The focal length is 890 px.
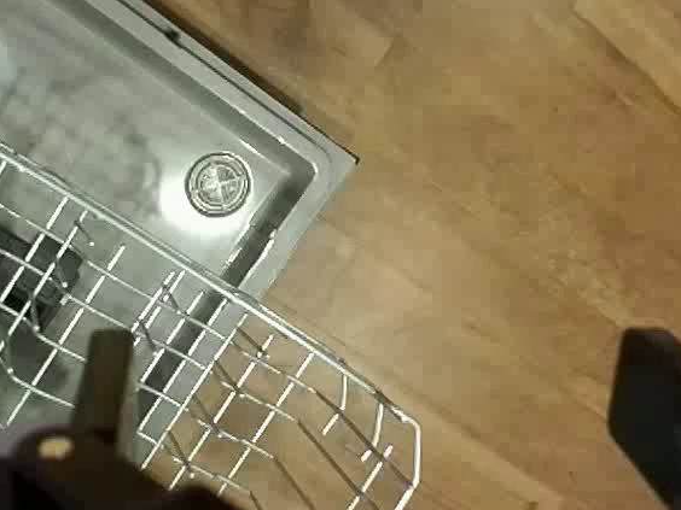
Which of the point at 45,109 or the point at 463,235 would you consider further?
the point at 463,235

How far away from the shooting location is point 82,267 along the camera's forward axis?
1022 mm

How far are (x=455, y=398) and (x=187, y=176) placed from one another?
2.399 ft

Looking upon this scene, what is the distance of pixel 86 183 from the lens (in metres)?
1.093

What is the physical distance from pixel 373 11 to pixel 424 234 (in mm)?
377

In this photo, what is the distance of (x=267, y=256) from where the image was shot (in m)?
1.170

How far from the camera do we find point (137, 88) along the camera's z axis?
1.083 m

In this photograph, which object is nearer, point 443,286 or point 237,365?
point 237,365

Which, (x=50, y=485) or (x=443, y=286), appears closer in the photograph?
(x=50, y=485)

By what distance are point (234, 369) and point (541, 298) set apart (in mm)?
597

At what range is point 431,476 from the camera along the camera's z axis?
165.8 cm

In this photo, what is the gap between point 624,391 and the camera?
166 mm

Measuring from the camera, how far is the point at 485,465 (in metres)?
1.692

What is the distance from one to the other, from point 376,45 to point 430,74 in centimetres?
10.6

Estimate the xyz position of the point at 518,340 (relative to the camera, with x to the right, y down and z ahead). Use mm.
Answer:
(312, 155, 1642)

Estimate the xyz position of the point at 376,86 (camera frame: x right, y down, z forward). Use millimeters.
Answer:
(52, -266, 1424)

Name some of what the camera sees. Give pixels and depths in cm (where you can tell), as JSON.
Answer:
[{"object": "wooden floor", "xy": [524, 242], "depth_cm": 159.5}, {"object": "wire rack", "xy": [210, 281]}]

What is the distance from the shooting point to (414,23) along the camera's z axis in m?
1.418
